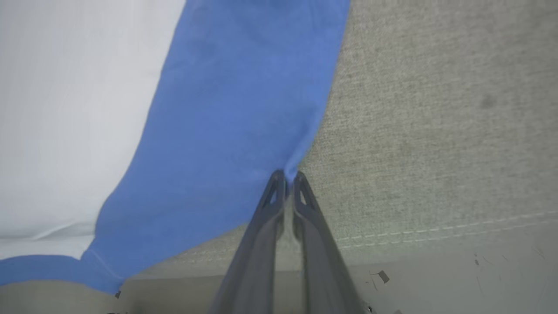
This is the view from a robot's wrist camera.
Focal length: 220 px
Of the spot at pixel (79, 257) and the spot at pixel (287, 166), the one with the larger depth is the spot at pixel (79, 257).
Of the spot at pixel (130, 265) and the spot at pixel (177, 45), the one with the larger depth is the spot at pixel (130, 265).
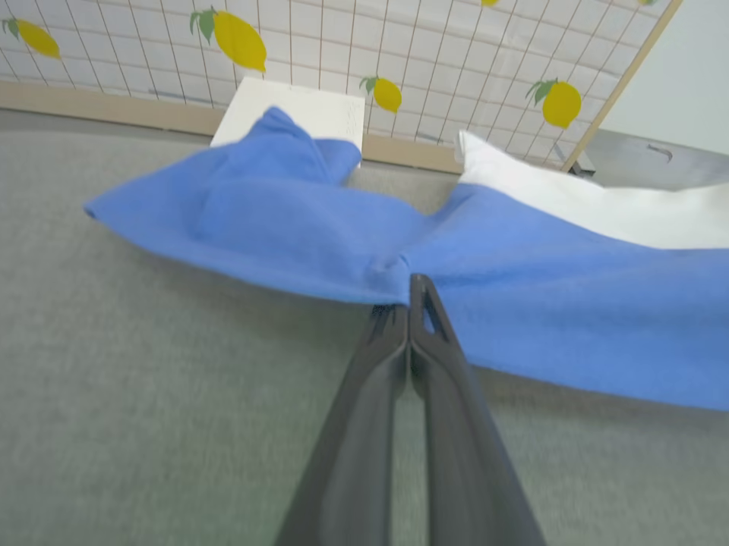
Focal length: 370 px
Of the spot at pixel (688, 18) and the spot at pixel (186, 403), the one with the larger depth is the spot at pixel (688, 18).
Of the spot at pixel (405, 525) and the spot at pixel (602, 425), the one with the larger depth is the spot at pixel (602, 425).
